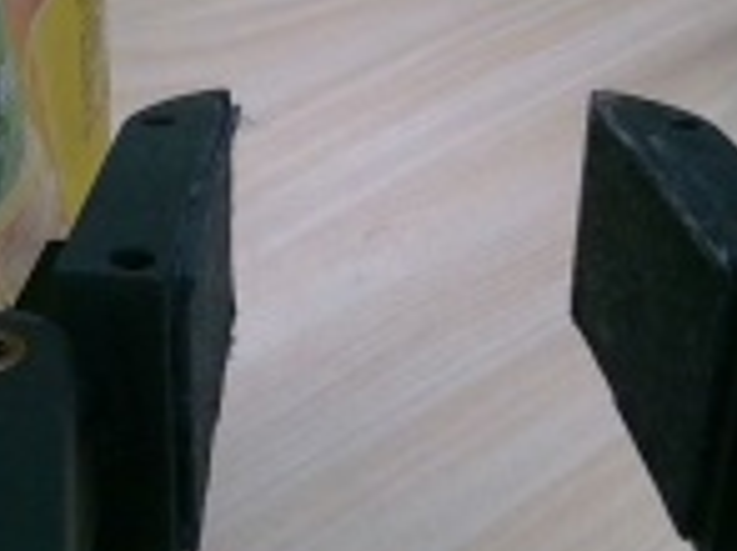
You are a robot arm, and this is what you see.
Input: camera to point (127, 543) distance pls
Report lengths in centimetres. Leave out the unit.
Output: 8.4
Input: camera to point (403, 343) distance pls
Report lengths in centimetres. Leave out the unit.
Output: 25.2
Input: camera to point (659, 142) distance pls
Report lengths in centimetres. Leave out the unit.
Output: 9.9
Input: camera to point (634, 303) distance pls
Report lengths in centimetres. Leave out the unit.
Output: 9.8
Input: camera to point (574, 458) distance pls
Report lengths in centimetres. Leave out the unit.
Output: 24.4
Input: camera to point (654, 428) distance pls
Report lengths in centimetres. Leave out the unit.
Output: 9.5
